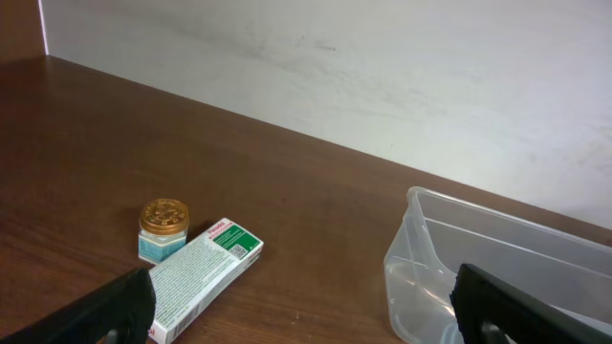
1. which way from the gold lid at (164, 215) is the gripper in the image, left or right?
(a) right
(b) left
(a) right
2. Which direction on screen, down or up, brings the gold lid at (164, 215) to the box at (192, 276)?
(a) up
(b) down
(b) down
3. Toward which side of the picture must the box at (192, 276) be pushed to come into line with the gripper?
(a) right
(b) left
(a) right
